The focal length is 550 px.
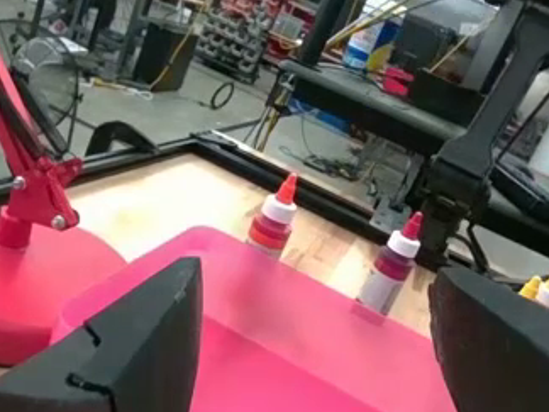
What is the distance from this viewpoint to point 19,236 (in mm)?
389

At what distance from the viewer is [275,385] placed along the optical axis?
40.7 cm

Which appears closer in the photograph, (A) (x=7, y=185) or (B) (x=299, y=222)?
(A) (x=7, y=185)

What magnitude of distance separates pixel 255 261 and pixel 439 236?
37.7 centimetres

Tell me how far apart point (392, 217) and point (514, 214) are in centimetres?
28.6

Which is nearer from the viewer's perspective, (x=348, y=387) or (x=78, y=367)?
(x=78, y=367)

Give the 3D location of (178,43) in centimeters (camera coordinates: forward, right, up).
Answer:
(369.5, -65.4, 110.7)

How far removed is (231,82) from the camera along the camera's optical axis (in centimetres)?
426.6

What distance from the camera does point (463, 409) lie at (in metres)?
0.093

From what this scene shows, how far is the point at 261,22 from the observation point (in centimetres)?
402.7

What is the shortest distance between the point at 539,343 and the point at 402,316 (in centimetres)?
54.7

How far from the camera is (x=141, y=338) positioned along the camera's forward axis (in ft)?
0.235

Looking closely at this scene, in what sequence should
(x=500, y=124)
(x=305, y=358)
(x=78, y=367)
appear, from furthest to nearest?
(x=500, y=124)
(x=305, y=358)
(x=78, y=367)

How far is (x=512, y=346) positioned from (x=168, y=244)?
0.326 meters

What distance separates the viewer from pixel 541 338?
7.4cm

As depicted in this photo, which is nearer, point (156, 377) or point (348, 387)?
point (156, 377)

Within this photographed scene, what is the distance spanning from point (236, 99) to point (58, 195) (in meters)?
3.909

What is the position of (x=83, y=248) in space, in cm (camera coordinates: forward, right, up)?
(43.2, -15.0, -3.3)

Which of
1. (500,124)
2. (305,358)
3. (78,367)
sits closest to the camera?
(78,367)

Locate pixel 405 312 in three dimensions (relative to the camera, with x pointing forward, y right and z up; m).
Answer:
(0.610, 0.144, -0.118)

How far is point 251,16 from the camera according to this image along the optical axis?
13.274 ft

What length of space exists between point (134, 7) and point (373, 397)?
3.637m

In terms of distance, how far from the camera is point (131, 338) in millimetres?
72
